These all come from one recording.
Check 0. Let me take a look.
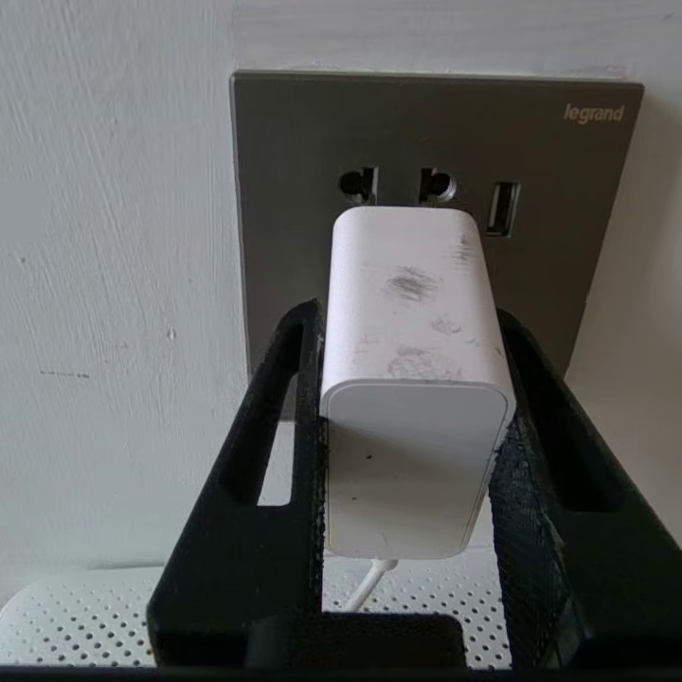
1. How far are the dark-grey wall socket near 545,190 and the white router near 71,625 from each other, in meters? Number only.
0.191
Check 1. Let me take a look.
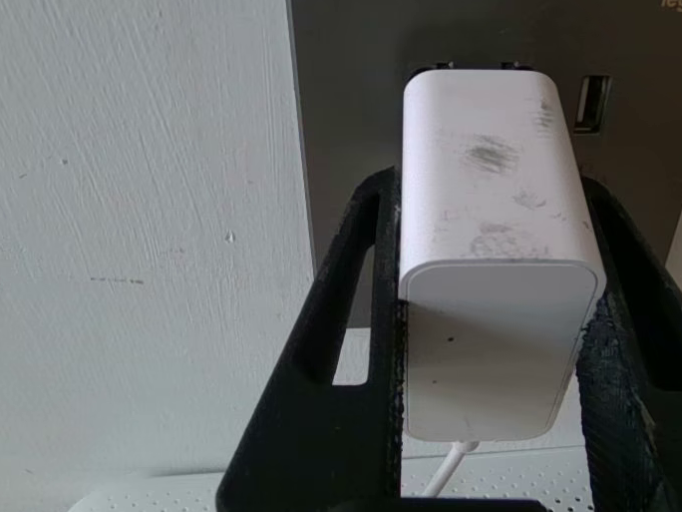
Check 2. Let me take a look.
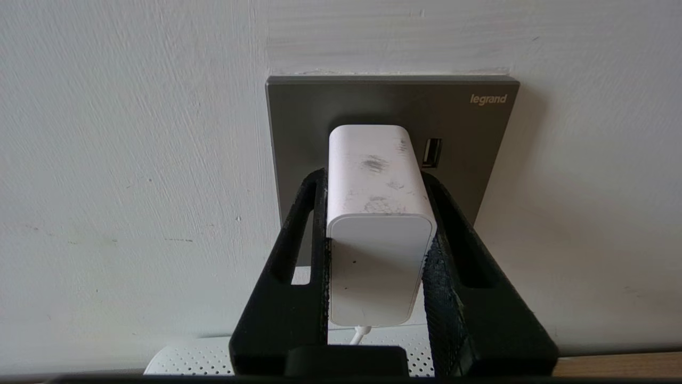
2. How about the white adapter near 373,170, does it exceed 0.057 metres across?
no
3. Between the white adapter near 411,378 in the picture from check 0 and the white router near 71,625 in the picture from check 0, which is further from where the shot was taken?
white router
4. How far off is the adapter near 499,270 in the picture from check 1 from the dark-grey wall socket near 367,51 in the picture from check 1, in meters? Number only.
0.055
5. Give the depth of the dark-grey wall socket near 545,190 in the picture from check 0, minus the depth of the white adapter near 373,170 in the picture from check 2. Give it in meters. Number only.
0.034
